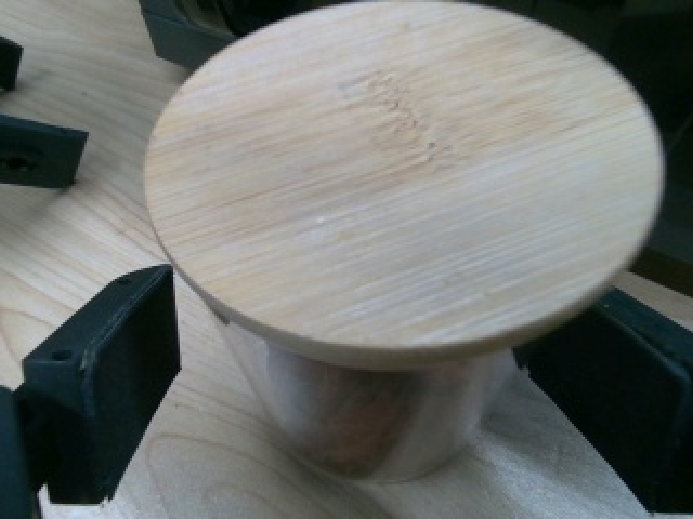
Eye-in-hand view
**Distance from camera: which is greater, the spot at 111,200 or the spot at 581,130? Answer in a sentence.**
As for the spot at 111,200 and the spot at 581,130, the farther away is the spot at 111,200.

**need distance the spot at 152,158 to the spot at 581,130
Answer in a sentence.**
The spot at 152,158 and the spot at 581,130 sit about 5.7cm from each other.

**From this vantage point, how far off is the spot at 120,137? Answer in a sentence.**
Seen from the camera, the spot at 120,137 lies at a depth of 19.7cm.

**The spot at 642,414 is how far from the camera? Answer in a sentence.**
Judging by eye, the spot at 642,414 is 6.9cm from the camera.

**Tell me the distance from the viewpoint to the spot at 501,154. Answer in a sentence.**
Along the camera's viewing axis, the spot at 501,154 is 6.1cm out.

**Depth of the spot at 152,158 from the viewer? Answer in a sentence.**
The camera is separated from the spot at 152,158 by 6.4cm.

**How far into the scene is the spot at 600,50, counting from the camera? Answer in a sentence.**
The spot at 600,50 sits 8.0cm from the camera.

